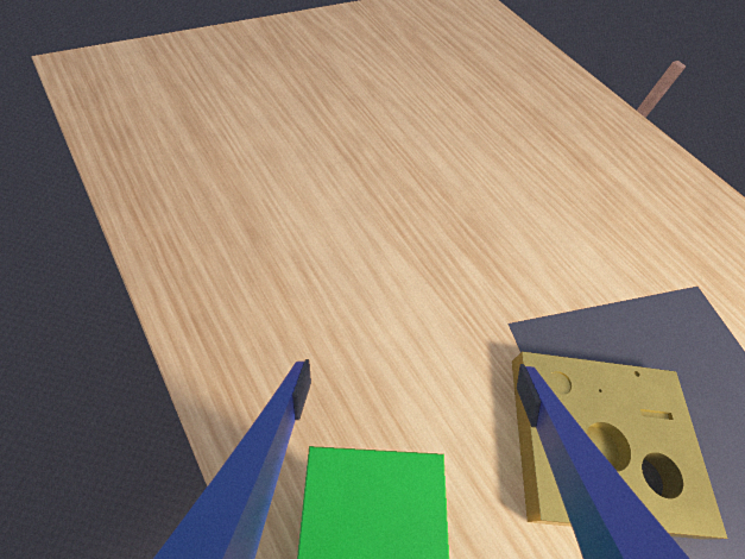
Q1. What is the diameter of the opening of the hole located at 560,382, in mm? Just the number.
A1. 28

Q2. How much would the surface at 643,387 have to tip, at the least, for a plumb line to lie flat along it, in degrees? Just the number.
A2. 90

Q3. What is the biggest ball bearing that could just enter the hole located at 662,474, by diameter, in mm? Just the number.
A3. 47

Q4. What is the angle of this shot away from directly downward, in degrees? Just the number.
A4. 33

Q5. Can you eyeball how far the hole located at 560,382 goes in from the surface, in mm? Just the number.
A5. 4

